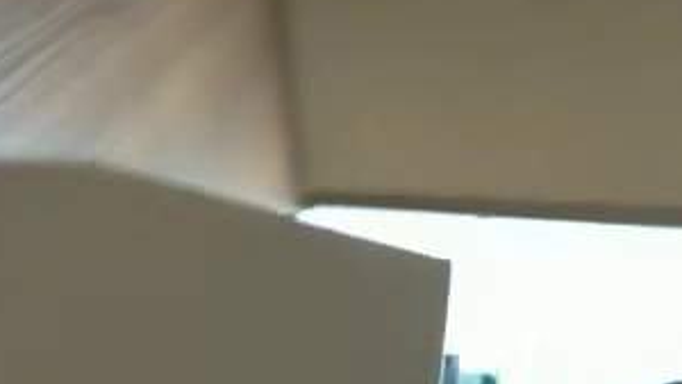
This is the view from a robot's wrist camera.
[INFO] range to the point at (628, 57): 0.88 m.
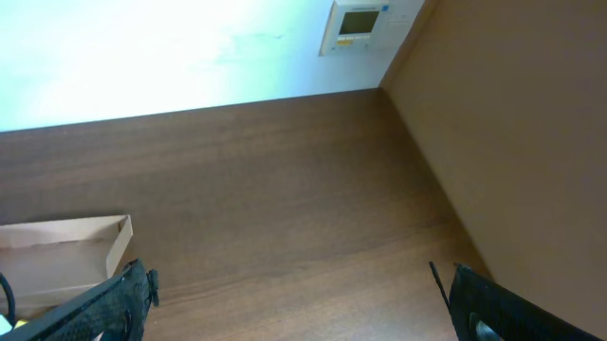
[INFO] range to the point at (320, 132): 0.76 m.
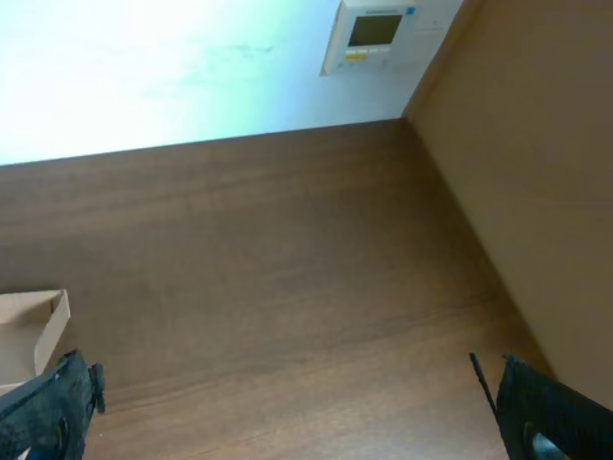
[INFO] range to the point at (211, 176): 0.72 m.
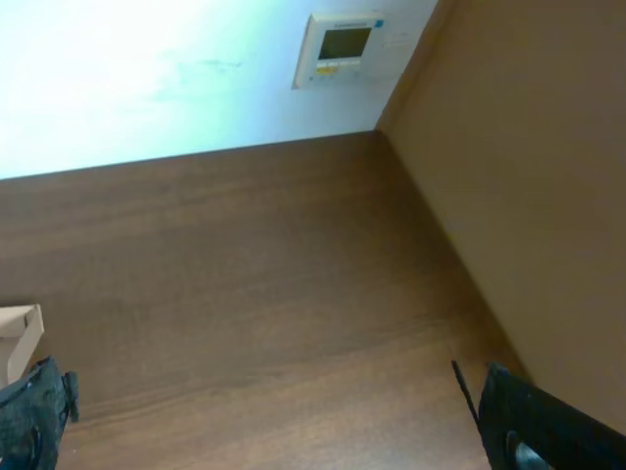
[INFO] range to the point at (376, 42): 0.70 m.
